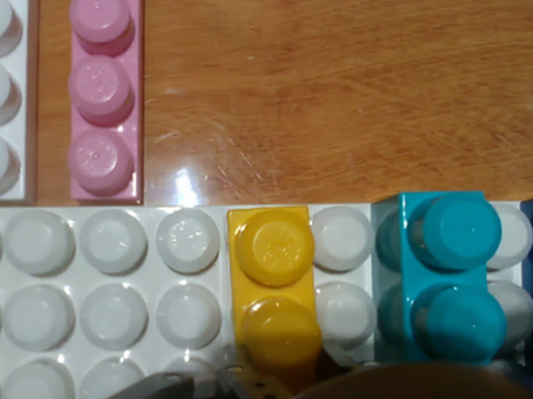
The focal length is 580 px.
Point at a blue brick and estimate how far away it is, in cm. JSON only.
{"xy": [442, 320], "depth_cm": 20.1}
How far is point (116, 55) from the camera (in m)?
0.27
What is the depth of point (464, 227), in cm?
20.0
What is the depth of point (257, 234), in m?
0.19
